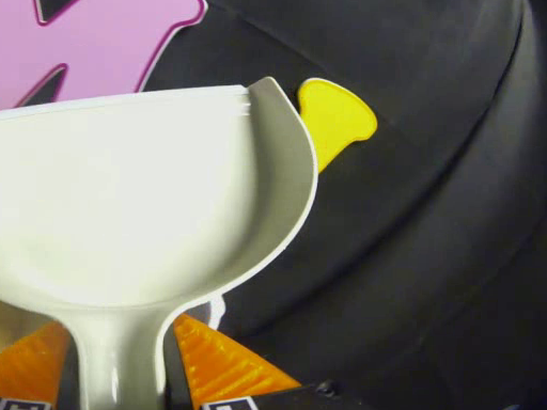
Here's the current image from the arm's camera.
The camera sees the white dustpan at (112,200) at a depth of 0.149m.
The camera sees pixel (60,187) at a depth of 0.141m.
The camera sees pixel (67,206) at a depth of 0.140m.
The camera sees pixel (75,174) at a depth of 0.145m.
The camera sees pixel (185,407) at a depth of 0.074m.
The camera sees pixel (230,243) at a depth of 0.160m.
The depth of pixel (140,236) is 0.148m.
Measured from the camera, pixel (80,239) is 0.137m away.
